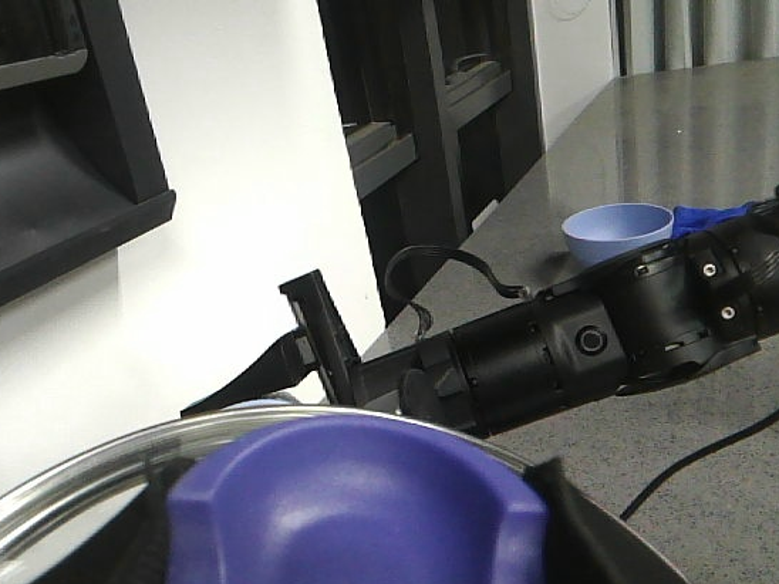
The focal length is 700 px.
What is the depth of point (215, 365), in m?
0.68
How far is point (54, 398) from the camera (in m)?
0.53
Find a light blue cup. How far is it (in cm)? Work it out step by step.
Position in the image: (600, 233)
Endpoints: (567, 244), (669, 209)
Size in pixels = √((669 - 567)² + (244 - 209)²) = 108 px
True size ≈ 14.5 cm
Distance from the camera = focal length × true size / size in pixels = 700 × 14.5 / 108 = 94.0 cm
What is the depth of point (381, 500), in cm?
9.8
